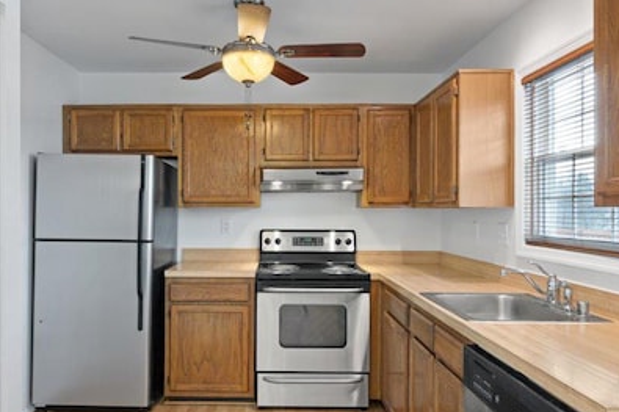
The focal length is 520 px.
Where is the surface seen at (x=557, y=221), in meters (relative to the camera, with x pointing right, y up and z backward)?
(1.22, -0.08, -2.71)

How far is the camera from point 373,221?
4360 mm

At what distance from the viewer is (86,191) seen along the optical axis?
3307 mm

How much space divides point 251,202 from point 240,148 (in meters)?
0.44

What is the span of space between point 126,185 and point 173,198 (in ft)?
1.95

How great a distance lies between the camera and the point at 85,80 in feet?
13.6

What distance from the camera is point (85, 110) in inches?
152

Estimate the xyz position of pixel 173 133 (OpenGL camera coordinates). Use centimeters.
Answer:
(-107, 56, -394)

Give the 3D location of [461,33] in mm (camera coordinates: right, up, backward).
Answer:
(965, 1111, -3454)

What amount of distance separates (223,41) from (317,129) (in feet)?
3.36

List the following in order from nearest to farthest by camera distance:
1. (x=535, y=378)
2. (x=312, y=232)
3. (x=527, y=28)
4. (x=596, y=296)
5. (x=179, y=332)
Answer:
(x=535, y=378) < (x=596, y=296) < (x=527, y=28) < (x=179, y=332) < (x=312, y=232)

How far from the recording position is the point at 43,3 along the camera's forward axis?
273cm

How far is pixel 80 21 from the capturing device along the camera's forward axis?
119 inches

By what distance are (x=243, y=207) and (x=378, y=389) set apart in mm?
1713

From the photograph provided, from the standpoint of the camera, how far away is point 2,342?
1807 millimetres

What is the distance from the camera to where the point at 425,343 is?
2.55 m

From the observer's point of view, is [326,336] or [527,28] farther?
[326,336]

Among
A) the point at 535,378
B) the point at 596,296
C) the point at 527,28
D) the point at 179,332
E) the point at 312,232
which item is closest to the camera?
the point at 535,378

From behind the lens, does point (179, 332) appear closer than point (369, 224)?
Yes

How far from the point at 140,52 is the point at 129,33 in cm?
40

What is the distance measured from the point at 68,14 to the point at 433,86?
2.84 meters

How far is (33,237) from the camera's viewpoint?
3.29 meters

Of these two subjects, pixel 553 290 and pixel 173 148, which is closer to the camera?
pixel 553 290
